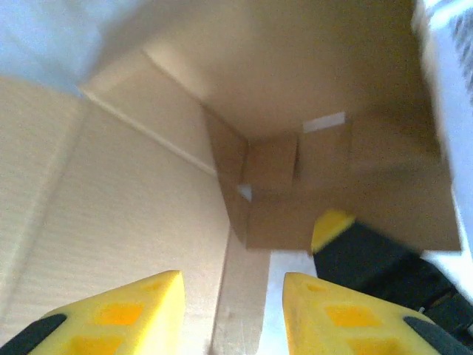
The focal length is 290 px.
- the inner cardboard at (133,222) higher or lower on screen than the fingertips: higher
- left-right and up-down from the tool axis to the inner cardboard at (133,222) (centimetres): left: 7.1 / down: 4.5
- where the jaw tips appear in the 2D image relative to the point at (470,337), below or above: above
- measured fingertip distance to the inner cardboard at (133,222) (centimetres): 13.2
